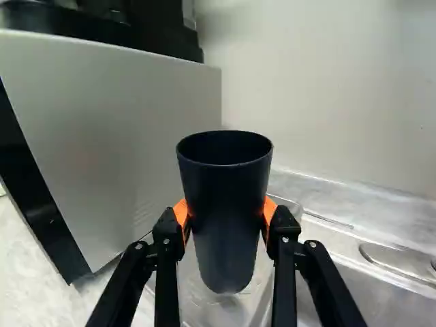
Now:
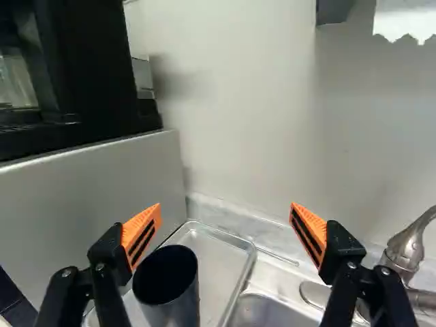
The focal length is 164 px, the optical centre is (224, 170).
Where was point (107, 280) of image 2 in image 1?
on the gripper
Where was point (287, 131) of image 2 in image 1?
[354, 63]
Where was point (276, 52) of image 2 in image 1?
out of view
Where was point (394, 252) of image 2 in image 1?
out of view
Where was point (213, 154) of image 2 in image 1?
[255, 104]
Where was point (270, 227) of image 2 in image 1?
[319, 186]
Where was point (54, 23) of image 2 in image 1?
out of view
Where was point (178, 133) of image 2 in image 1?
[220, 73]
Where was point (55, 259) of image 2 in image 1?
[97, 172]
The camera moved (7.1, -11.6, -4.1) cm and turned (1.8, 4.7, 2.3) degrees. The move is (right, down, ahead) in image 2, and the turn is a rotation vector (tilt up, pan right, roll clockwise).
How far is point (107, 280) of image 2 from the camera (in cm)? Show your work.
In image 1: it moves with the camera, so can't triangulate
Estimated depth ≈ 9.6 cm
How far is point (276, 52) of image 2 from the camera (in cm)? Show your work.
In image 1: out of view, so can't triangulate
Estimated depth ≈ 32.7 cm
